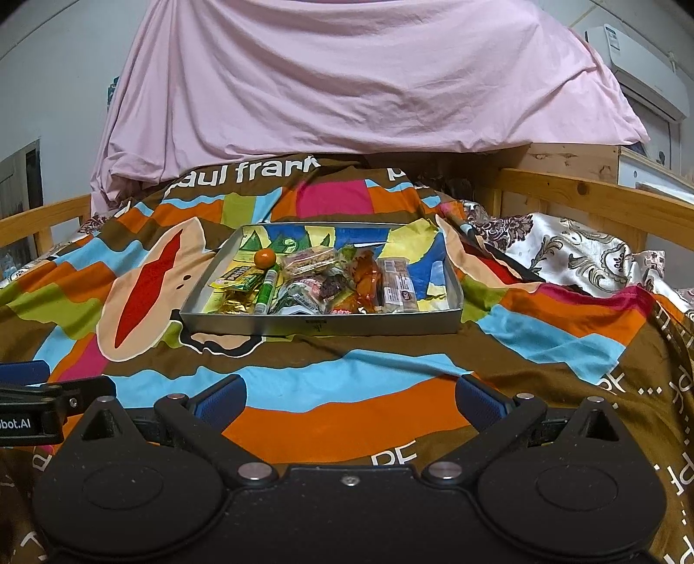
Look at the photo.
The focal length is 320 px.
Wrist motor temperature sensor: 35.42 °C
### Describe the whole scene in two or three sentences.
A shallow grey tray full of packaged snacks and other small items sits on a colourful bedspread with wavy stripes. A pale pink sheet hangs behind it, with wooden rails on both sides and an air conditioner on the wall at the upper right. Black gripper parts with dark blue pads are in the foreground.

### What is the distance between the camera and the green tube @ (266, 291)?
About 16.7 inches.

### How distant is the small orange ball @ (265, 258) from the point @ (577, 256)?
Just about 17.0 inches.

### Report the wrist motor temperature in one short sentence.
The wrist motor temperature is 35.42 °C.

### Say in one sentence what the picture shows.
A robot gripper faces a tray of assorted packaged items resting on a brightly coloured bed.

### Depth difference? the small orange ball @ (265, 258) vs. the point @ (577, 256).
5.1 inches, approximately.

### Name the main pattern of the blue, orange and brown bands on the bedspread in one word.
Stripes

### How far away from the viewer does the orange packet @ (365, 274) sit?
Somewhere near 15.7 inches.

